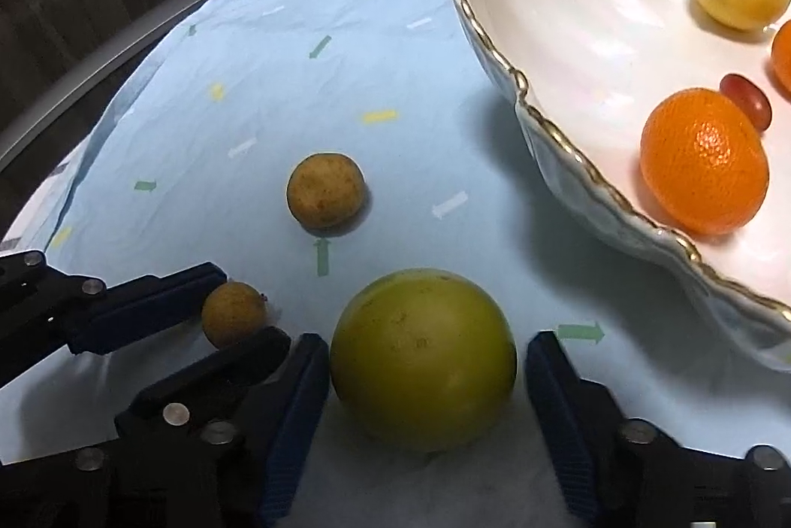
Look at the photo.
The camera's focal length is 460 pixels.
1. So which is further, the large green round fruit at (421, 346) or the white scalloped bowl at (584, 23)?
The white scalloped bowl.
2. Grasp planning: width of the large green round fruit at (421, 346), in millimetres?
Roughly 44 mm.
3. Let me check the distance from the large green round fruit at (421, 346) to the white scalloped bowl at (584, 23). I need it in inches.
Roughly 6.5 in.
